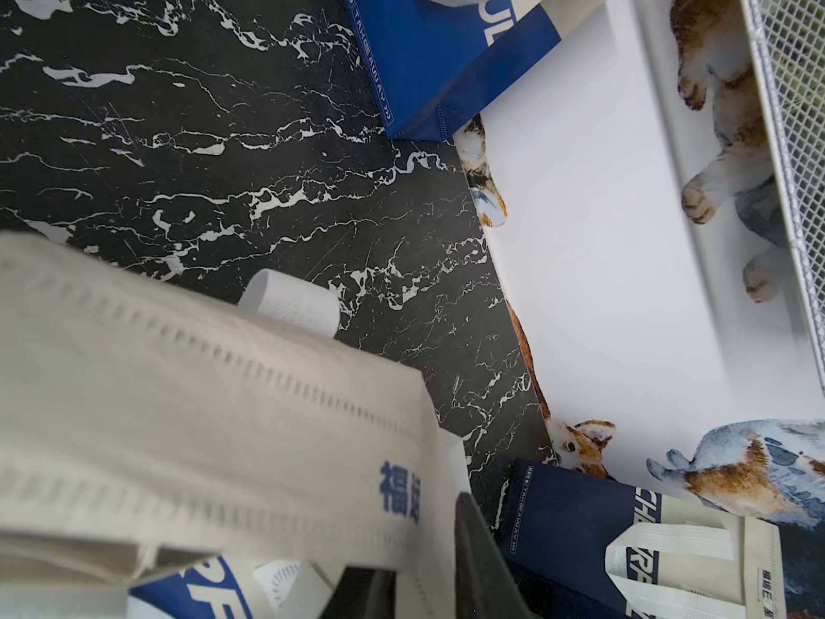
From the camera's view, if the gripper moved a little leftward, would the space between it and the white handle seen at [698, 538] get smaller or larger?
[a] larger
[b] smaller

a

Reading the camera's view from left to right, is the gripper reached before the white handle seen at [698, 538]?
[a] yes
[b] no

a

